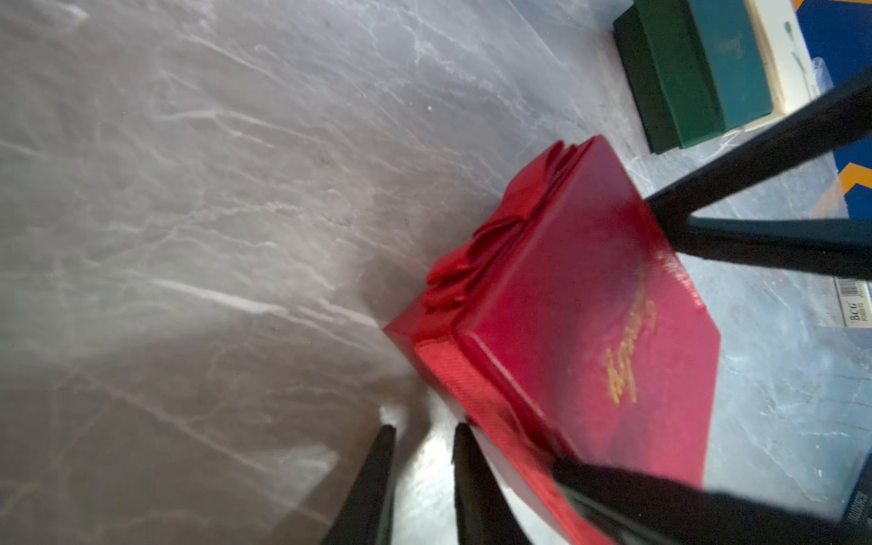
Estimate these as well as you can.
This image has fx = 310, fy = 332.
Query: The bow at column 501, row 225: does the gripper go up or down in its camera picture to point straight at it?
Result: up
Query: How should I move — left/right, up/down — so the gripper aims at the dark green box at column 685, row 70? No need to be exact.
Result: right 139 mm, up 102 mm
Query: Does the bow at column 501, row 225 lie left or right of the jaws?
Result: right
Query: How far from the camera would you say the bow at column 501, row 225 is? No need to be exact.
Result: roughly 74 mm
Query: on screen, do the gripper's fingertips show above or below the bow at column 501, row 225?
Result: below
